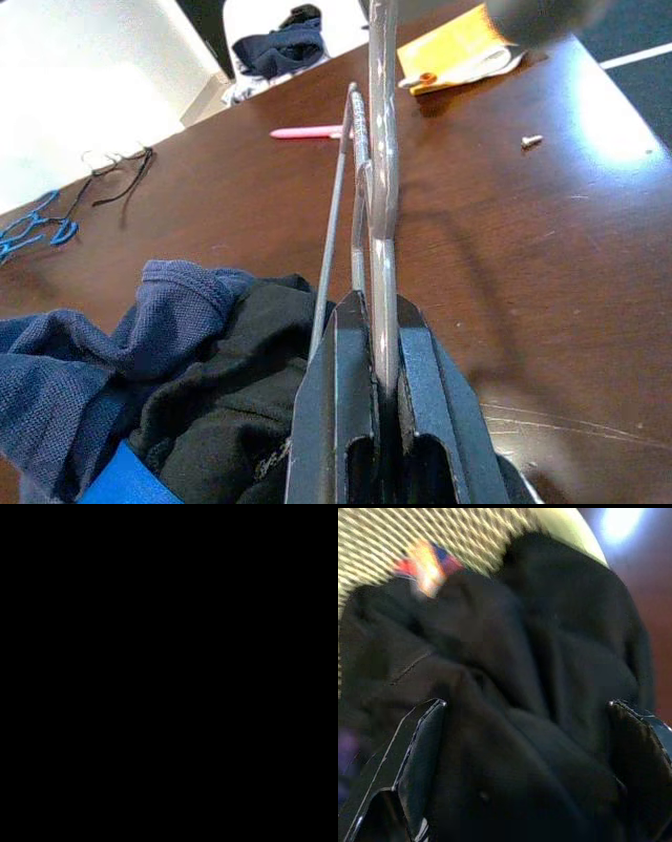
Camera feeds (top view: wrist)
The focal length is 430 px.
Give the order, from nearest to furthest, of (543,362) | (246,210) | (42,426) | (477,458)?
(477,458) → (42,426) → (543,362) → (246,210)

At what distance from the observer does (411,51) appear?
18.86 inches

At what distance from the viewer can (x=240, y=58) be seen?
0.922 meters

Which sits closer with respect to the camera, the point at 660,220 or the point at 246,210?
the point at 660,220

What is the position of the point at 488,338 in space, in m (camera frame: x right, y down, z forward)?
(0.080, 0.049, 0.218)

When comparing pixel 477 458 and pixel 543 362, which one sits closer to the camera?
pixel 477 458

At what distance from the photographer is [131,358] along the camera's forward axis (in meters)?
0.182

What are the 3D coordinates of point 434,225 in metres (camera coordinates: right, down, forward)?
(0.068, -0.015, 0.288)

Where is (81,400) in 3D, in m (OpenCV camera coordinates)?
(-0.104, 0.063, 0.166)

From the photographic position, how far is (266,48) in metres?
0.867

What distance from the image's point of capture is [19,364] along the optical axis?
0.548 feet

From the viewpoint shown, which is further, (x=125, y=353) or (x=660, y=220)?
(x=660, y=220)

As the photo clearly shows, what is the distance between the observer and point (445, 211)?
0.292 meters

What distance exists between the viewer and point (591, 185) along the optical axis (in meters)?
0.252

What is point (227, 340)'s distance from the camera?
0.195m

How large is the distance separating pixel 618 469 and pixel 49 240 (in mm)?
772

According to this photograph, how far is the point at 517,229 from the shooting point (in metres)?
0.256

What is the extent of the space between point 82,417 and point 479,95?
1.208ft

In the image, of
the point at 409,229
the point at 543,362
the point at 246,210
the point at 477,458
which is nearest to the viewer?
the point at 477,458

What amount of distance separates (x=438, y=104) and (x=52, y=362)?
35.5cm

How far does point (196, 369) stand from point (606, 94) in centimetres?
32.8

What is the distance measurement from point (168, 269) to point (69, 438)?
81 millimetres

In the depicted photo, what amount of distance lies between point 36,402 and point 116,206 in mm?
525
